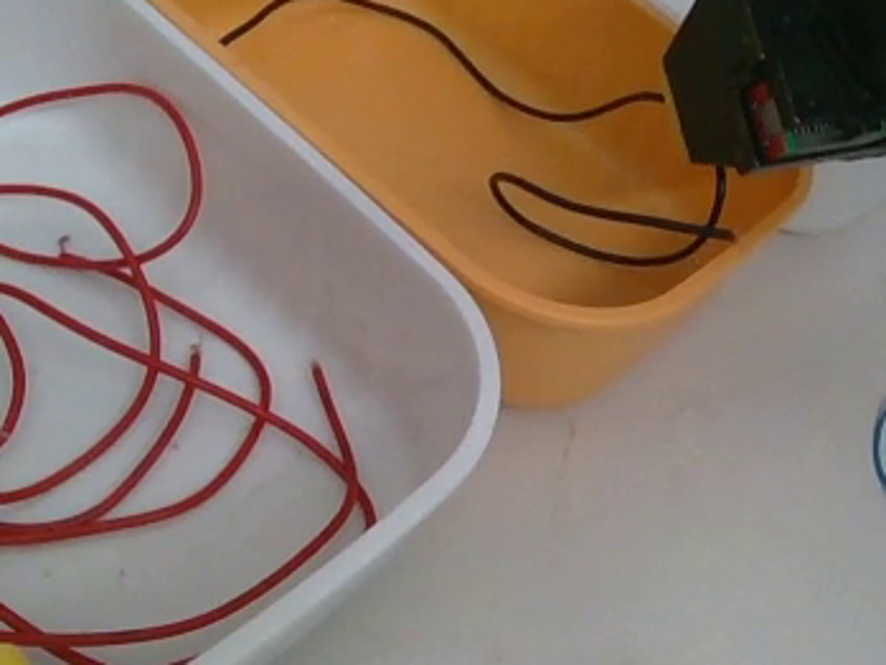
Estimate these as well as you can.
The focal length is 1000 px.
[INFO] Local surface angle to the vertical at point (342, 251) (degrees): 6 deg
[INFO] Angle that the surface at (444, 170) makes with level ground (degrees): 0 deg
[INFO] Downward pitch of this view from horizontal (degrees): 50 deg
